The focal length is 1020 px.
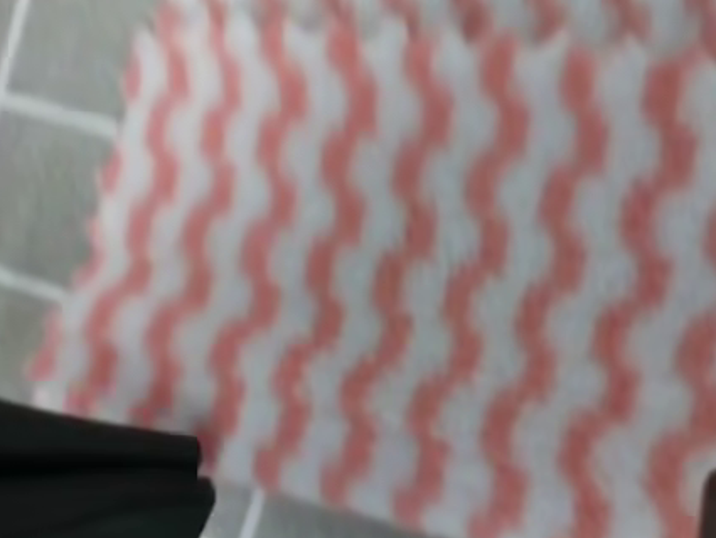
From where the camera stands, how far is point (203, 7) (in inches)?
8.88

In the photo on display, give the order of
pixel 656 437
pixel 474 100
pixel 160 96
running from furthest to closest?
pixel 160 96, pixel 474 100, pixel 656 437

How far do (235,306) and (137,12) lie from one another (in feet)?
0.236

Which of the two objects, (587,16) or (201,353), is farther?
(201,353)

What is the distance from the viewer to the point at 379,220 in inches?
7.99

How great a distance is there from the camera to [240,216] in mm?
215

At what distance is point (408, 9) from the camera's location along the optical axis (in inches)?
8.15

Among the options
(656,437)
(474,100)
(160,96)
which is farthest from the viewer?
(160,96)

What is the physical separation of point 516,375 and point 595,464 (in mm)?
21

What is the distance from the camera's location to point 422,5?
8.11 inches

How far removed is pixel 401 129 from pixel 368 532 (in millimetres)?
79

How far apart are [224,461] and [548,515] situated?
68mm

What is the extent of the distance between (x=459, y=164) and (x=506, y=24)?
28 millimetres

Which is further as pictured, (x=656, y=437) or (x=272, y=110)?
(x=272, y=110)

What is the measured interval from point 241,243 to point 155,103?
3.9 centimetres

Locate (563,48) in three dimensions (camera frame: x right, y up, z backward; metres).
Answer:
(0.038, 0.041, -0.194)

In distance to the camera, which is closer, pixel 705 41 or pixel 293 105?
pixel 705 41

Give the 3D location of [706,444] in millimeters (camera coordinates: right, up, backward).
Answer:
(60, -30, -176)

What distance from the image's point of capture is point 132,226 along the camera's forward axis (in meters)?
0.226

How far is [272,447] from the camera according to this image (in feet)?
0.676

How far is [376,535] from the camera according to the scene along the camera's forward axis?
0.196 metres

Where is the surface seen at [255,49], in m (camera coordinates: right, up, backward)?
(-0.022, 0.046, -0.219)

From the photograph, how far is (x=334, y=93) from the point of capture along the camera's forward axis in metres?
0.210
